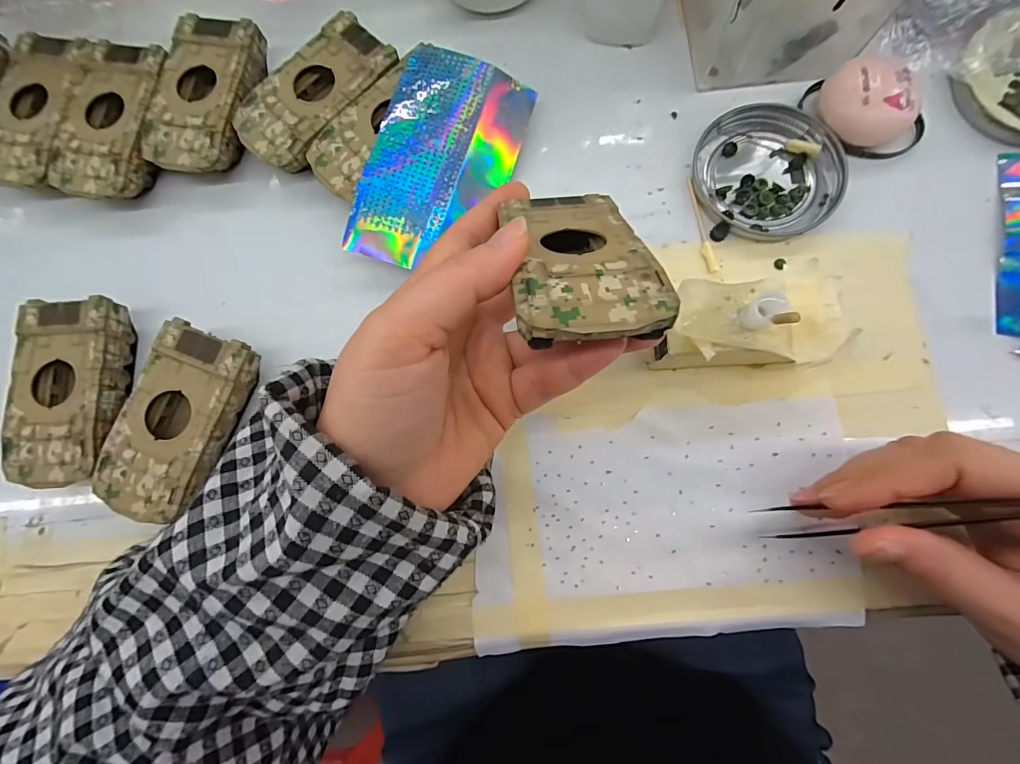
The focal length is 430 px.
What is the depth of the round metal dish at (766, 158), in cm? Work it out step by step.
Endpoints: (690, 172), (847, 172)
Actual size ≈ 8.7 cm
Size in pixels = 847 - 690 = 157 px
Distance from the camera = focal length · actual size / size in pixels = 430 · 8.7 / 157 = 23.8 cm
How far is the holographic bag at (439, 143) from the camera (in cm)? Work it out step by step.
Endpoints: (482, 60), (399, 266)
Actual size ≈ 12.5 cm
Size in pixels = √((482 - 399)² + (266 - 60)²) = 222 px
Distance from the camera = focal length · actual size / size in pixels = 430 · 12.5 / 222 = 24.2 cm
